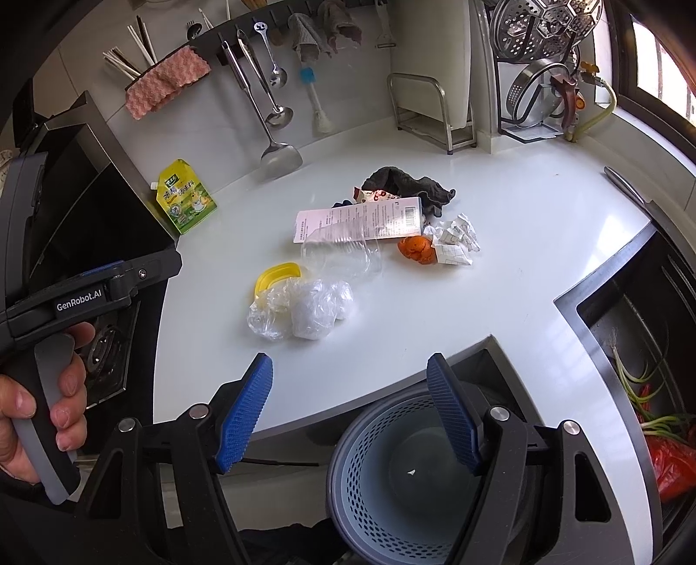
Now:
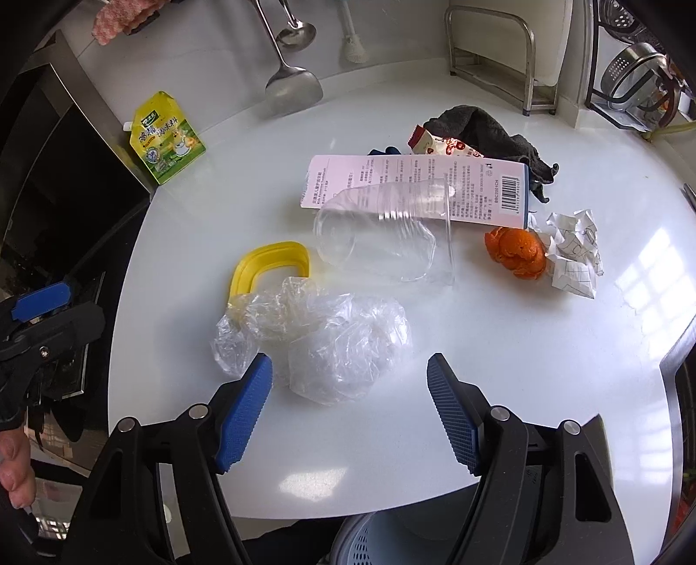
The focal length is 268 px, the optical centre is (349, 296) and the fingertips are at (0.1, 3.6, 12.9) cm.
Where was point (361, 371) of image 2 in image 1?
[327, 312]
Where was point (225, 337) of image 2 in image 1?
[254, 314]
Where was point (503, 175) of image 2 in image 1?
[405, 207]
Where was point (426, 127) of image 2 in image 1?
[363, 186]
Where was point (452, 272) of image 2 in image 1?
[381, 268]
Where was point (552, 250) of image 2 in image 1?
[434, 242]
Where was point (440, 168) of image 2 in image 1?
[370, 210]
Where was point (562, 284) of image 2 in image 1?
[443, 260]
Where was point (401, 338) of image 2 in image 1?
[346, 296]
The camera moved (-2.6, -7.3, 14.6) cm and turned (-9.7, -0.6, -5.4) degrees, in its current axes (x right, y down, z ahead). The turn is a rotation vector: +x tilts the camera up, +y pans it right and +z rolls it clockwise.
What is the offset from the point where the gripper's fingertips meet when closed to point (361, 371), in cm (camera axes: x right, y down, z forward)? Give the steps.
Match in image 1: (327, 312)
Lens distortion: small
With the camera's turn undone = (327, 312) rotated by (9.7, 0.6, 5.4) degrees = (330, 265)
Shift in y = 265 − 371 = -106 px
Pixels from centre = 265 − 296 = -31 px
Depth = (focal length × move down − pixels from centre × move ahead) / shift = (268 × (-7.3) − (-31) × 14.6) / (-106) = (-1956.4 − (-452.6)) / (-106) = -1503.8 / (-106) = 14.2 cm
Right of the camera = (x − centre x) × depth / focal length = (361 − 349) × 14.2 / 268 = 0.6 cm
Down from the camera = (y − centre y) × depth / focal length = (371 − 296) × 14.2 / 268 = 4.0 cm
Offset = (right, down, depth) − fingertips = (0.6, 4.0, 14.2) − (0.1, 3.6, 12.9) = (0.5, 0.4, 1.3) cm
If I closed now, would that point be between the fingertips? maybe
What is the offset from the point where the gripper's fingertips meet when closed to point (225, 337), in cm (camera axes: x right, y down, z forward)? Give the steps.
Match in image 1: (254, 314)
Lens distortion: small
With the camera's turn undone = (254, 314) rotated by (9.7, 0.6, 5.4) degrees = (257, 260)
Shift in y = 260 − 337 = -77 px
Pixels from centre = 260 − 296 = -36 px
Depth = (focal length × move down − pixels from centre × move ahead) / shift = (268 × (-7.3) − (-36) × 14.6) / (-77) = (-1956.4 − (-525.6)) / (-77) = -1430.8 / (-77) = 18.6 cm
Right of the camera ≈ -9.4 cm
Down from the camera ≈ 3.2 cm
Offset = (right, down, depth) − fingertips = (-9.4, 3.2, 18.6) − (0.1, 3.6, 12.9) = (-9.5, -0.4, 5.7) cm
If I closed now, would that point be between the fingertips? no
